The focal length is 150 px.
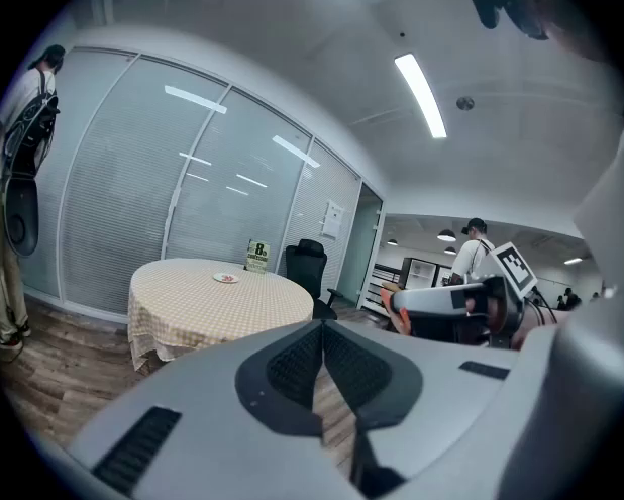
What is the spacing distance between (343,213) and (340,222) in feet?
0.503

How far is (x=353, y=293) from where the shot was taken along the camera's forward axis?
301.8cm

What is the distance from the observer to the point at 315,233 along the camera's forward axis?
6.368ft

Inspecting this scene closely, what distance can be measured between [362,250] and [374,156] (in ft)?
6.101

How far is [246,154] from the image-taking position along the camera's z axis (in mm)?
1243

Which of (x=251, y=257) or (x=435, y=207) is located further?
(x=435, y=207)

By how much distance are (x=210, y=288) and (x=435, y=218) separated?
3.317 m

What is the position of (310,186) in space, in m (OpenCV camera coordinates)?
(-0.021, -0.772, 1.762)

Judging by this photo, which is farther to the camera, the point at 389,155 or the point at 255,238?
the point at 389,155

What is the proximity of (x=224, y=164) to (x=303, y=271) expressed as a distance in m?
1.328

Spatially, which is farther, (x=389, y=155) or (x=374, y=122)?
(x=389, y=155)

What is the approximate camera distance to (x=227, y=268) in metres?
1.065

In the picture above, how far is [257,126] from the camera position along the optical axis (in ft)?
4.037

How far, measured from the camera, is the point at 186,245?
1081 millimetres

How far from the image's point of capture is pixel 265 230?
4.968 feet

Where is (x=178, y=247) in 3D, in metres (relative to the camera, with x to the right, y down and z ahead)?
(-1.111, -0.012, 1.040)

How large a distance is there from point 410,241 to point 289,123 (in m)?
3.861

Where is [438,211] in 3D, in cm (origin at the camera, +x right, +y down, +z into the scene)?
(226.8, -68.4, 220.7)

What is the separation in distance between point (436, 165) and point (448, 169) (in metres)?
0.258

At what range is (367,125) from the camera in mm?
2004

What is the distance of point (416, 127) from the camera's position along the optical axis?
5.549 feet

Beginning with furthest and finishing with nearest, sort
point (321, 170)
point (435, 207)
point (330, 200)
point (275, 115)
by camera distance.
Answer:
point (435, 207), point (330, 200), point (321, 170), point (275, 115)

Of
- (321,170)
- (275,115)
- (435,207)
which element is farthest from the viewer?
(435,207)
